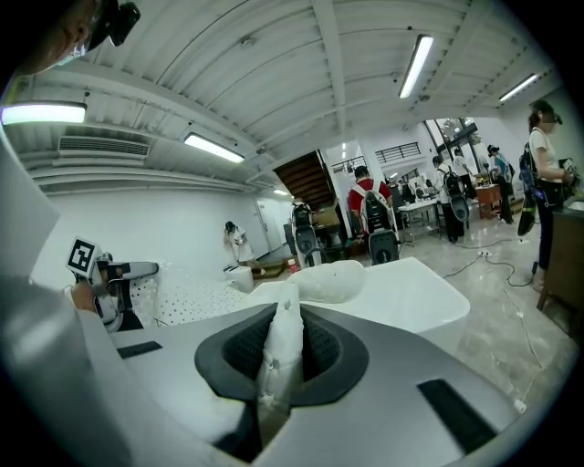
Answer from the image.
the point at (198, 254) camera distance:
242.8 cm
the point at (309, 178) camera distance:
389.5 cm
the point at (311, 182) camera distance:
406.0 cm
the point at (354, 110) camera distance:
200.5 cm
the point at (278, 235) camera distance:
559.6 cm
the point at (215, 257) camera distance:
279.2 cm
